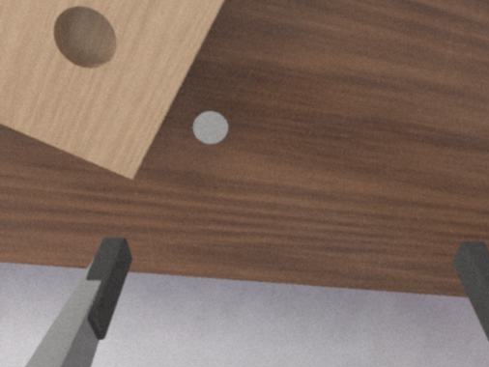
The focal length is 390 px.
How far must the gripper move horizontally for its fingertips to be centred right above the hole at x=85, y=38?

about 3.9 inches

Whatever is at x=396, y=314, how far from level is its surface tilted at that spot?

about 90 degrees

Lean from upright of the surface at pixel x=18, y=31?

about 90 degrees

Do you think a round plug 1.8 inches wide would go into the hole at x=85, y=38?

no

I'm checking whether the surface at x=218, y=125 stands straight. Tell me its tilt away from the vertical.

about 90 degrees

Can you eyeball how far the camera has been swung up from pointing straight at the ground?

about 28 degrees

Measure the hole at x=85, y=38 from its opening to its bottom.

about 0.5 inches

